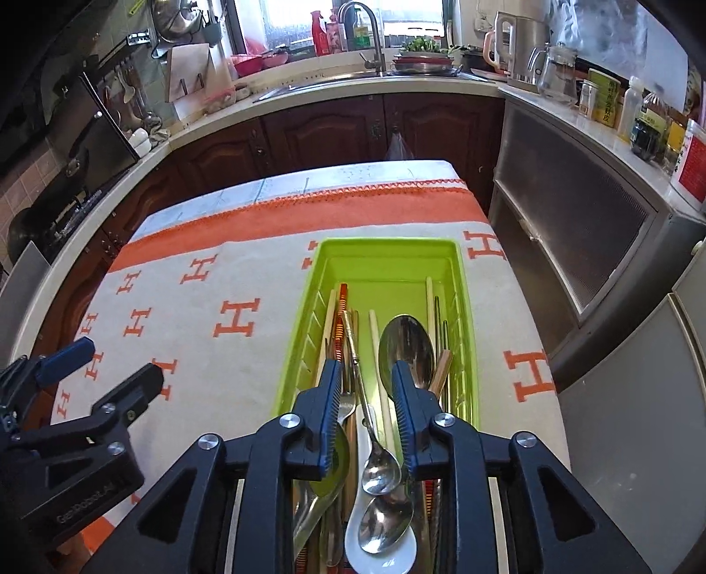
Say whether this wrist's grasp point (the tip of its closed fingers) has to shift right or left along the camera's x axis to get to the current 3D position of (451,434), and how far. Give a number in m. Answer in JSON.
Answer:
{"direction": "right", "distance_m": 0.025}

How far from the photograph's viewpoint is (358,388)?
0.625ft

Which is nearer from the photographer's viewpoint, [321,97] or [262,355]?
[262,355]

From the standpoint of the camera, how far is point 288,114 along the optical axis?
64.4 centimetres

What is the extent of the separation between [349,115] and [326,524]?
2.898ft

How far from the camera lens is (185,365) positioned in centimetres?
22.3

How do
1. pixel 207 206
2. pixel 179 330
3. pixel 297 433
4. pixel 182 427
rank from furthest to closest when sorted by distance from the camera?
pixel 207 206 → pixel 179 330 → pixel 182 427 → pixel 297 433

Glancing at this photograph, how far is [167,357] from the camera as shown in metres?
0.230

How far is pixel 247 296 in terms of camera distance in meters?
0.267

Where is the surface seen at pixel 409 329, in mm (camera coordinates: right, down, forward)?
(33, 19, 194)

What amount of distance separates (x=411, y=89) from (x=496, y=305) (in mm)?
716

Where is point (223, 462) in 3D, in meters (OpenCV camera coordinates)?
(-0.042, 0.047, 0.062)

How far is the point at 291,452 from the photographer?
69mm

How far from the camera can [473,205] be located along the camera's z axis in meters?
0.325

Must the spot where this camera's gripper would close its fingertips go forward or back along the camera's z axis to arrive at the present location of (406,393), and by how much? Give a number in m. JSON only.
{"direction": "back", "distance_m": 0.035}

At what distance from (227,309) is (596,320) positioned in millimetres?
645

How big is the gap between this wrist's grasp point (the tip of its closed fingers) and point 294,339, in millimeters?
69

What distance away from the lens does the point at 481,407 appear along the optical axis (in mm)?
177

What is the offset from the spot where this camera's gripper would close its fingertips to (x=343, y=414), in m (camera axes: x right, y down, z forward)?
(-0.016, 0.042, 0.049)

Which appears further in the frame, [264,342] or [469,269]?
[469,269]

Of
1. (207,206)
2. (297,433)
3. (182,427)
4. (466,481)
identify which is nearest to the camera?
(466,481)

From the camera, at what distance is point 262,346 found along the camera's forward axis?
0.752ft

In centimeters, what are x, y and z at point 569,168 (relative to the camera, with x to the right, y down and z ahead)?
(44.6, -29.1, 40.7)

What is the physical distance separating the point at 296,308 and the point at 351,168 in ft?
0.980

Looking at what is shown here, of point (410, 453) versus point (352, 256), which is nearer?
point (410, 453)

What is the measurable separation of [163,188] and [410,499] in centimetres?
99.4

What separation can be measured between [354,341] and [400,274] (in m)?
0.077
